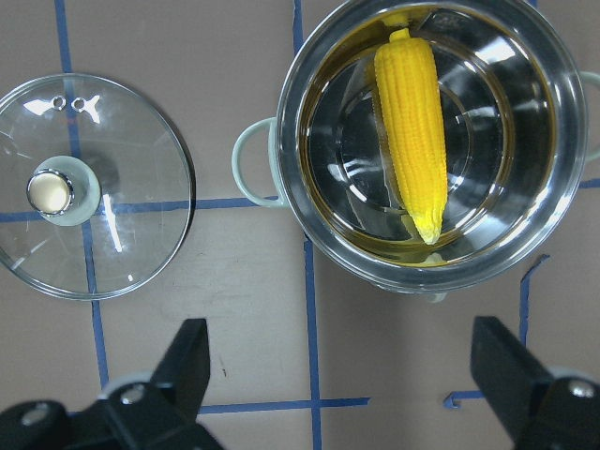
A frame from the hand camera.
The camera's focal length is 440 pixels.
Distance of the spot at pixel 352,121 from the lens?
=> The camera is 43.1 cm from the spot at pixel 352,121.
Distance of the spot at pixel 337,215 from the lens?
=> The camera is 42.0 cm from the spot at pixel 337,215.
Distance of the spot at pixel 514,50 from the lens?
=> The camera is 34.1 cm from the spot at pixel 514,50.
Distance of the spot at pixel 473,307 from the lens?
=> The camera is 48.9 cm from the spot at pixel 473,307.
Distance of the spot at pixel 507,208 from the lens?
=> The camera is 38.2 cm from the spot at pixel 507,208.
